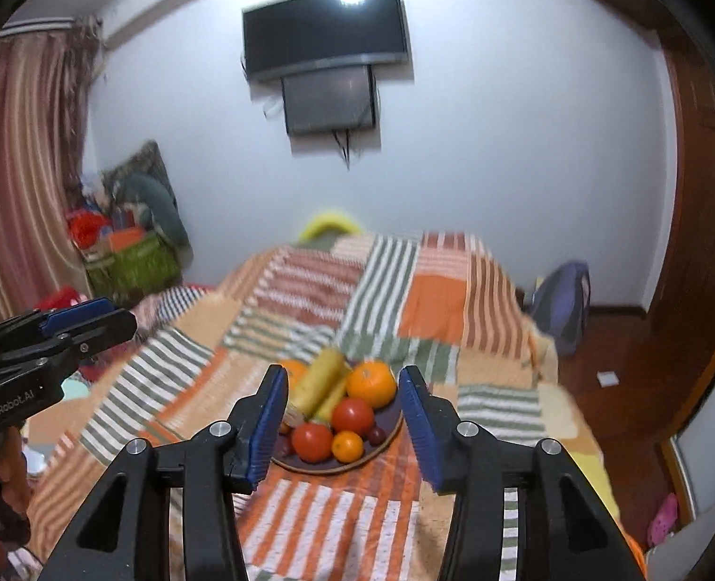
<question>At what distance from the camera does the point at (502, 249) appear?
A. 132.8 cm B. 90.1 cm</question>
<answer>A. 132.8 cm</answer>
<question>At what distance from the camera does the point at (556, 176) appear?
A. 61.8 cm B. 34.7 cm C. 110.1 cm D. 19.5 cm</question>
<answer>C. 110.1 cm</answer>
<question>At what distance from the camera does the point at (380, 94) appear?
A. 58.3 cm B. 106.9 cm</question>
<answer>B. 106.9 cm</answer>
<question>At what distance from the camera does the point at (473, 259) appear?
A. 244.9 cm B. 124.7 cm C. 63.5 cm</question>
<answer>C. 63.5 cm</answer>
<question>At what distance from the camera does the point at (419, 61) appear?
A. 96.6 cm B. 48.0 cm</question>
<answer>A. 96.6 cm</answer>
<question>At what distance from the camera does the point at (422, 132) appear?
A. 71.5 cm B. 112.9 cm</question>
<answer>B. 112.9 cm</answer>
